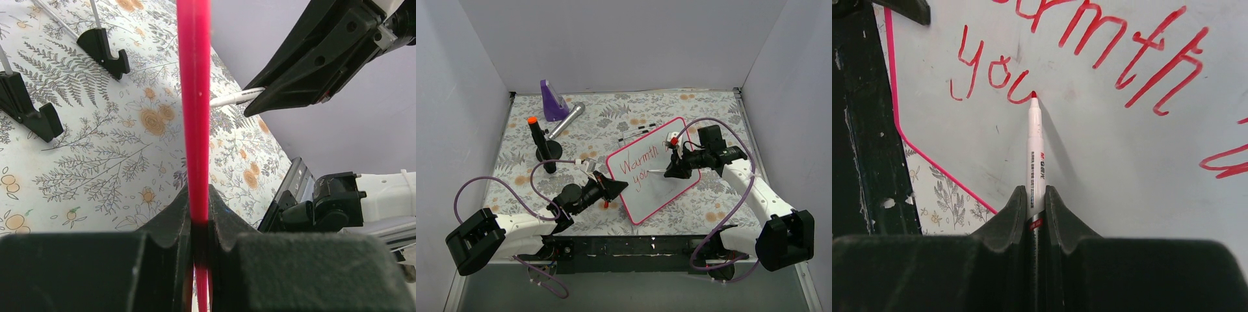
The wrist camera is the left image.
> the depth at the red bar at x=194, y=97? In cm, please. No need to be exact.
I'd say 6 cm.
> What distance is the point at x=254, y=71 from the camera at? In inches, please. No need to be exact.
About 27 in from the camera.
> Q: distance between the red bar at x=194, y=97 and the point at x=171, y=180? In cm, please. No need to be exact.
It's about 29 cm.
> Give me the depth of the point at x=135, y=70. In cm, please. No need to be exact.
It's about 40 cm away.
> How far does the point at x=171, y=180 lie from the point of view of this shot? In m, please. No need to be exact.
About 0.34 m from the camera.
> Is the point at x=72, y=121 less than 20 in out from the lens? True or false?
True
